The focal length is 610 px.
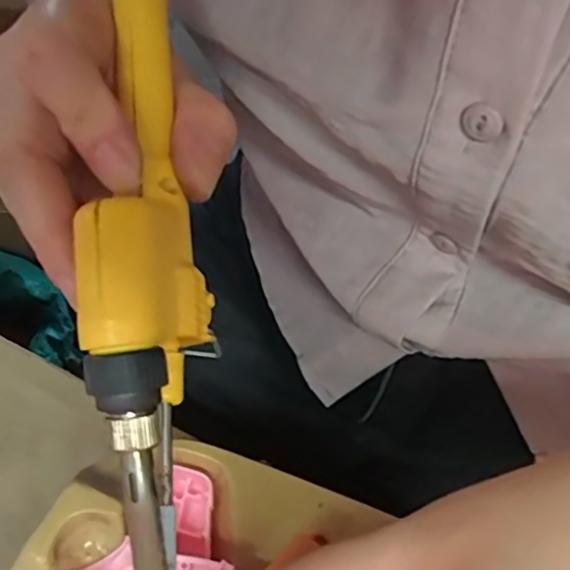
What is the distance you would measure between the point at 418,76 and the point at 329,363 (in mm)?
164

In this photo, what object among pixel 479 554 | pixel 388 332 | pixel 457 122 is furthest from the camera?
pixel 388 332

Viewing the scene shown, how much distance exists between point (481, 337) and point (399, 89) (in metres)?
0.114

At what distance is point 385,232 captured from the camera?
0.887 ft

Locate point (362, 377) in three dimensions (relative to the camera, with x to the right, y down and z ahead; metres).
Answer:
(0.036, 0.045, 0.304)

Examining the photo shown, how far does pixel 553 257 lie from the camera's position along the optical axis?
21.4 centimetres

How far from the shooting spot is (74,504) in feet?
0.595

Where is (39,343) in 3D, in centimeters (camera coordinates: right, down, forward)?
(-29.1, 7.0, 68.6)

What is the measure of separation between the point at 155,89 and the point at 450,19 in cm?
8.0

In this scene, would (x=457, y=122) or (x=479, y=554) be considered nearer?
(x=479, y=554)

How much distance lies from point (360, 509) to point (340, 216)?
122mm

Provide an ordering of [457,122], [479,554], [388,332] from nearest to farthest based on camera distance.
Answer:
[479,554], [457,122], [388,332]

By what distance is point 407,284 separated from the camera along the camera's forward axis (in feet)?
0.859

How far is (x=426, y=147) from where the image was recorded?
0.195 meters

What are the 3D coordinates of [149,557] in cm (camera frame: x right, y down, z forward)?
(-3.1, 6.3, 13.5)

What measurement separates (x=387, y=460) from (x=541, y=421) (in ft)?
0.311

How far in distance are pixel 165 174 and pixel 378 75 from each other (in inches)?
2.87

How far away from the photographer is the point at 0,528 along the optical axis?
0.226 metres

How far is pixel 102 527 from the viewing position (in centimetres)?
18.5

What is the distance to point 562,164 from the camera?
0.183 m

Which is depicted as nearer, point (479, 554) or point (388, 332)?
point (479, 554)

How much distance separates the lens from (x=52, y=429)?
251 mm
